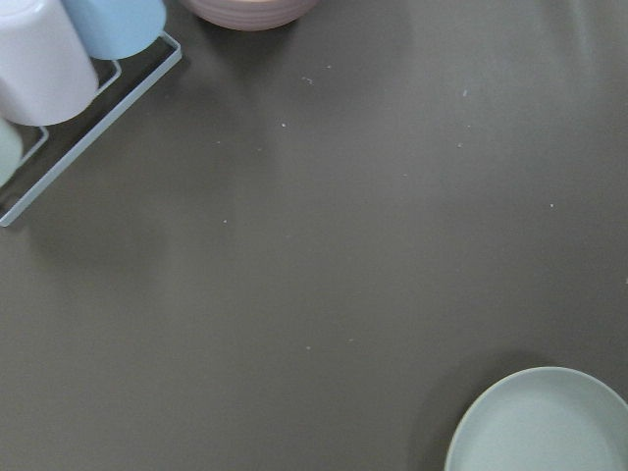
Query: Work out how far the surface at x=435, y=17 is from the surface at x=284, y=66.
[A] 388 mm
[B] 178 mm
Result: B
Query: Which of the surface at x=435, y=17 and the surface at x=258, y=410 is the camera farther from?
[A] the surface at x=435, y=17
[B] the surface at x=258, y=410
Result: A
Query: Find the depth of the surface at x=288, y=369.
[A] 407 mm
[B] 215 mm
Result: A
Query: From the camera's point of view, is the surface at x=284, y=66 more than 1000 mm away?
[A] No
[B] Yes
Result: A
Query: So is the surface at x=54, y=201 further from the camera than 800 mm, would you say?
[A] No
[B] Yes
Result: A
